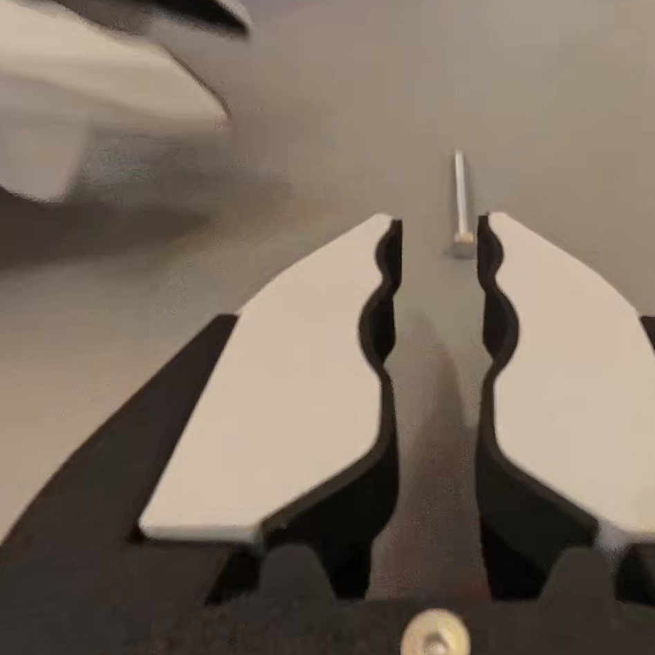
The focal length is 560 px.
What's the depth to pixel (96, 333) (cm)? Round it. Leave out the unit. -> 21
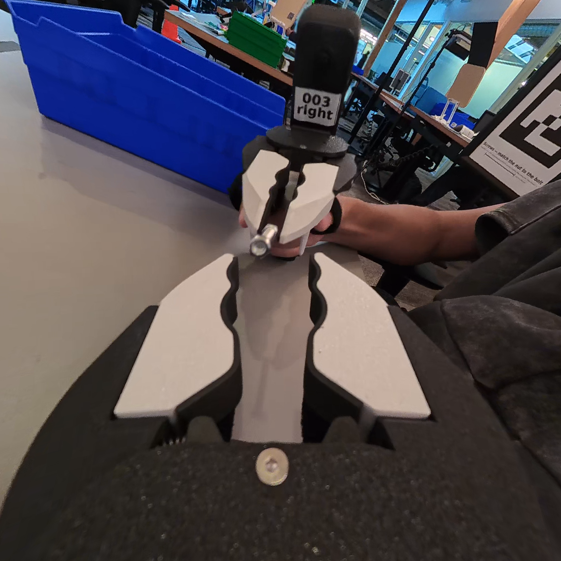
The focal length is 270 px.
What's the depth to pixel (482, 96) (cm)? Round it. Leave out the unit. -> 441
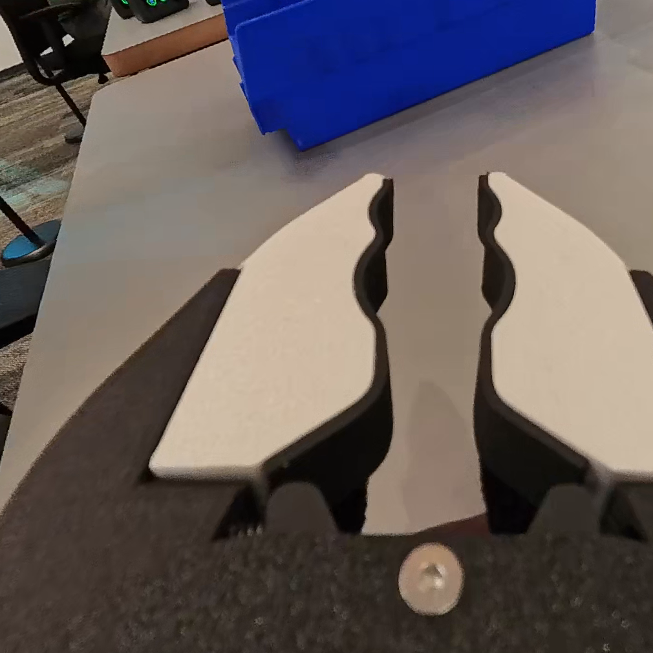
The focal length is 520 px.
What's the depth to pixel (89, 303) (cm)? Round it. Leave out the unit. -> 35
